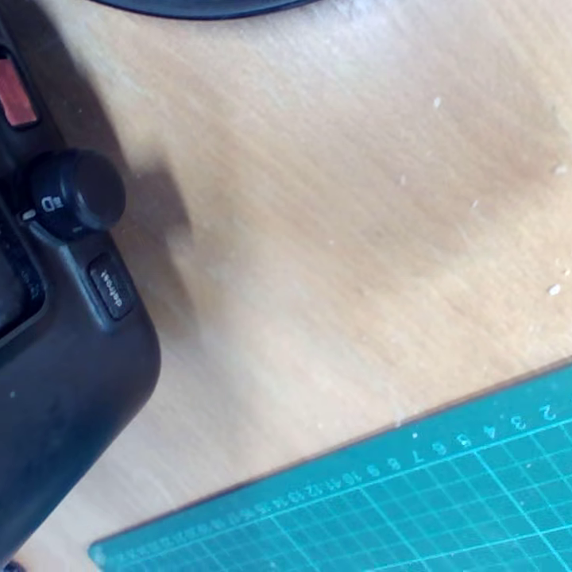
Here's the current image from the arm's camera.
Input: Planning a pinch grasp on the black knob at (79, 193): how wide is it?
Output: 3.7 cm
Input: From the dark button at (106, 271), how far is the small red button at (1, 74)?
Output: 8.9 cm
